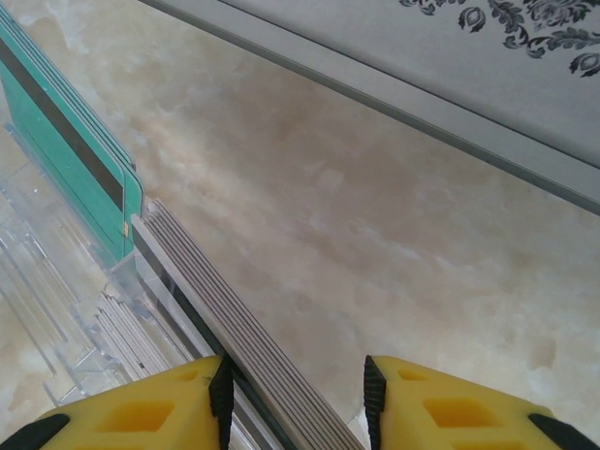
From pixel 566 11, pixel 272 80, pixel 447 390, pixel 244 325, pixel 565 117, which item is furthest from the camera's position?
pixel 272 80

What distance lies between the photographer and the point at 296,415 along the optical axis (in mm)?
84

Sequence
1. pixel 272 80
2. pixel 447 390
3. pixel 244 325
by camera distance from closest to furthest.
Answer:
1. pixel 447 390
2. pixel 244 325
3. pixel 272 80

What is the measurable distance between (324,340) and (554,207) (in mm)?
147

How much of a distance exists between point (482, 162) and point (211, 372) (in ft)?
0.650

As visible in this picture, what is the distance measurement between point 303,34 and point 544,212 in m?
0.183

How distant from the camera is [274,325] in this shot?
0.203 m

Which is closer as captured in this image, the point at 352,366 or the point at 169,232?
the point at 169,232

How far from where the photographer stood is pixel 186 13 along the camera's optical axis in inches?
10.28

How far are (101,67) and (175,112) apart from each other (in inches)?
2.58

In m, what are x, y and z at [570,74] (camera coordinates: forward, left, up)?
(0.189, -0.134, 0.075)

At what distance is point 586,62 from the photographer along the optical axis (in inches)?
7.10

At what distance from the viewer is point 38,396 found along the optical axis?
200 mm

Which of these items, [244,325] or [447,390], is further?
[244,325]

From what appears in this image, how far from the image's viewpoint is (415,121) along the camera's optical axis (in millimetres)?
231

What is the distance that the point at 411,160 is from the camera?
0.222 meters

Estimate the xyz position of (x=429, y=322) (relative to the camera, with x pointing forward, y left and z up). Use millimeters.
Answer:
(198, -68, -51)

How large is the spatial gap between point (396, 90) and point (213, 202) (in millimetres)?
130

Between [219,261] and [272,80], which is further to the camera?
[272,80]

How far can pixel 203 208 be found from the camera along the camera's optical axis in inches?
8.75

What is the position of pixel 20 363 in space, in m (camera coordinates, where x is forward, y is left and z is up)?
(0.205, 0.153, -0.076)

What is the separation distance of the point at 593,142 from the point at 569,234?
0.172ft

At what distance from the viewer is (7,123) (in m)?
0.246
